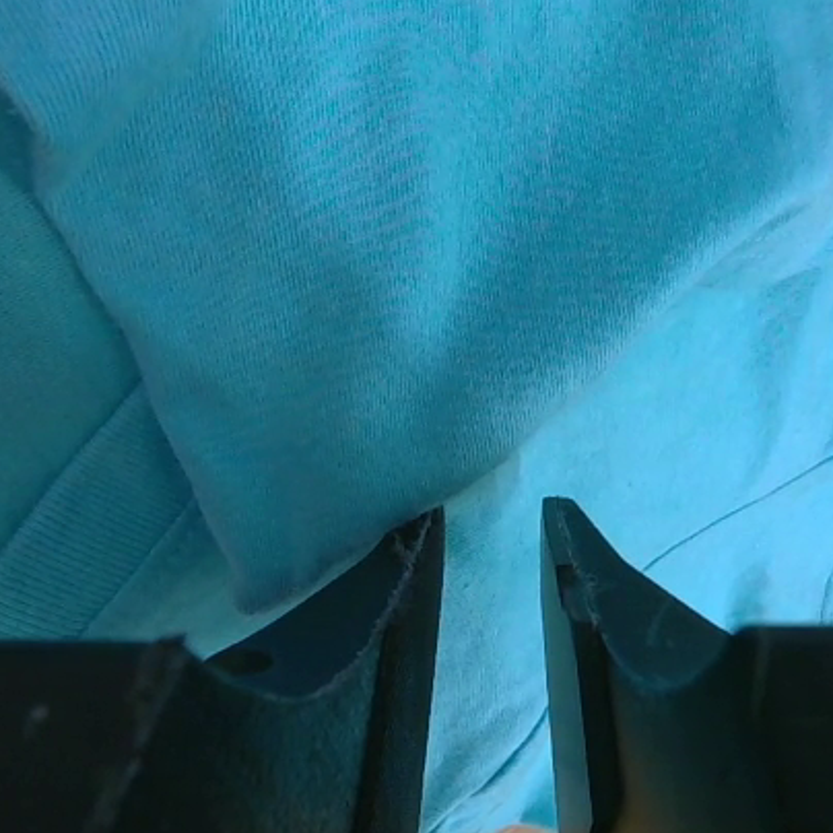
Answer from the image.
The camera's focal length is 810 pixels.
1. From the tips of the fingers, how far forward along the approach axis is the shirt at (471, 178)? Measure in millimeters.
about 16 millimeters
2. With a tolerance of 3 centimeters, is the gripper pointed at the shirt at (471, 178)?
no
